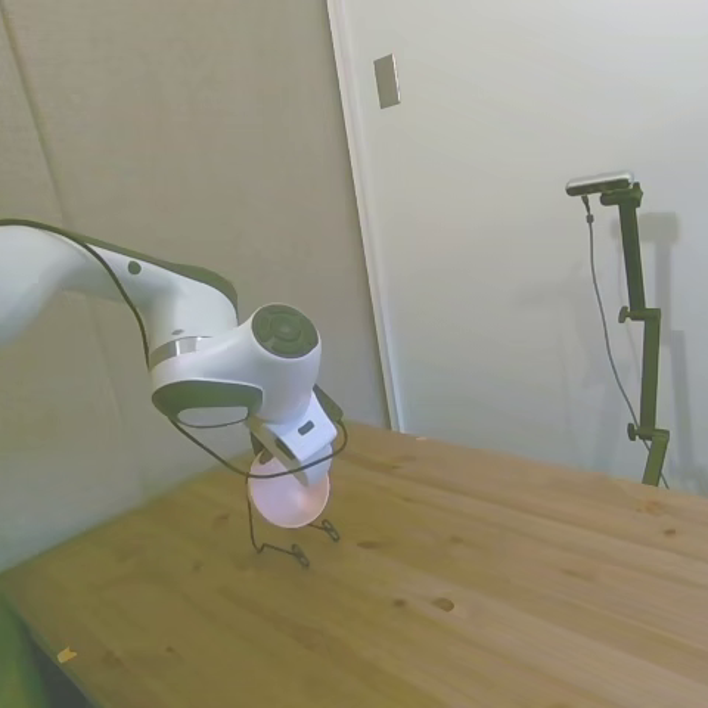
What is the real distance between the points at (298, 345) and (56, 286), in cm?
21.7
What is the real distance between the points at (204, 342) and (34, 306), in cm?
15.9
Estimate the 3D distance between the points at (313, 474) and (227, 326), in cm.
21.8
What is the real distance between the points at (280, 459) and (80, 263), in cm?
35.0
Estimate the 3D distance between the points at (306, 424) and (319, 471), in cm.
7.1
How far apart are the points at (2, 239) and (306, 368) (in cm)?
27.9
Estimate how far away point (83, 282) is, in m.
0.558
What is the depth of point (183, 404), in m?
0.579
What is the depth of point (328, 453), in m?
0.735
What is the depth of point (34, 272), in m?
0.463
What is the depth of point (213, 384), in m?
0.583
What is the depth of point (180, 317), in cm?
60.9
